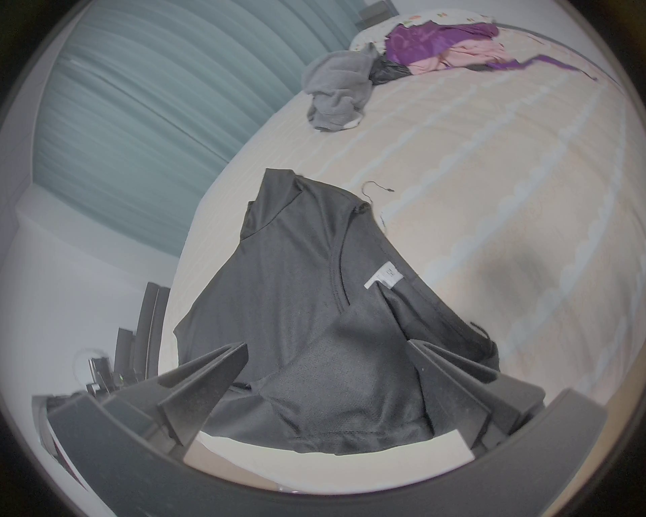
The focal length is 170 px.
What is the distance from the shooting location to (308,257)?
210mm

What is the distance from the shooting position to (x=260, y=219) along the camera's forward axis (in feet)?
1.001

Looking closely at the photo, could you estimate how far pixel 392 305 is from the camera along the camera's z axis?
133 mm

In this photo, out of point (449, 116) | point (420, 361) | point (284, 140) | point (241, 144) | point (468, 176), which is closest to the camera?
point (420, 361)

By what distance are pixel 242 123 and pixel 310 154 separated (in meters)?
1.296

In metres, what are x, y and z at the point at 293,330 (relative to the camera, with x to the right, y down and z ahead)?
(-0.032, 0.079, 0.183)

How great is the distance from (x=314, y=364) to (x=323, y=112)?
387 millimetres

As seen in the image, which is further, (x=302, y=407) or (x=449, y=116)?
(x=449, y=116)

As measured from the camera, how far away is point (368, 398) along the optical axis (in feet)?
0.354

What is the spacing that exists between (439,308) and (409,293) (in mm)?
26

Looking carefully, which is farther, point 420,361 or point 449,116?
point 449,116

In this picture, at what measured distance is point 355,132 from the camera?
26.1 cm

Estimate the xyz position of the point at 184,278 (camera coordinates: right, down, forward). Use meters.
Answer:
(-0.563, 0.083, 0.594)

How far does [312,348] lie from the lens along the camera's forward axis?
15.8cm

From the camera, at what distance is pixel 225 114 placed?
0.986 meters

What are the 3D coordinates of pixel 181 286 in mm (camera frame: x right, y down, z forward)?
(-590, 117, 599)

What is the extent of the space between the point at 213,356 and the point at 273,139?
0.689m

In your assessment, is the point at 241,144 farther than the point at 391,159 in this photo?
Yes

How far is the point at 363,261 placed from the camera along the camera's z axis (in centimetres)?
16.7

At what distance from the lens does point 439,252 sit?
5.12 inches

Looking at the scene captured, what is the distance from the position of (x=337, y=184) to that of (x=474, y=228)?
17.7cm

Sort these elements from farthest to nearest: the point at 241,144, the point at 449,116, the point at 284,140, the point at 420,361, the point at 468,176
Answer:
the point at 241,144
the point at 284,140
the point at 449,116
the point at 468,176
the point at 420,361

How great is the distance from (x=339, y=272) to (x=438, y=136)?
208 mm
